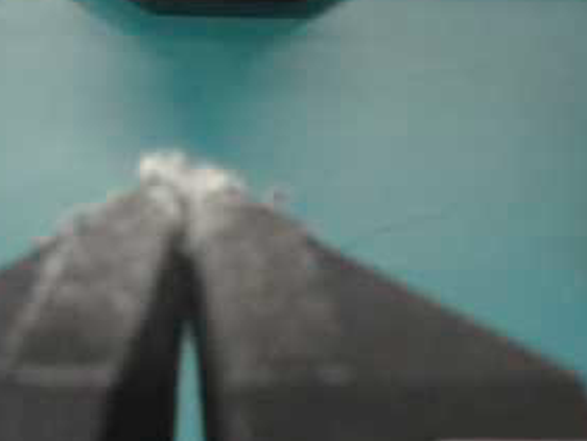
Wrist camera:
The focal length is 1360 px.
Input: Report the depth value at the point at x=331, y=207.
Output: 64.9 cm.
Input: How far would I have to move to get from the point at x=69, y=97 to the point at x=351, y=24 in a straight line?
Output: 18.0 cm.
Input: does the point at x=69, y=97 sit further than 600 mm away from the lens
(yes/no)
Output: Yes.
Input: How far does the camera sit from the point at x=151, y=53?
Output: 76.1 cm.
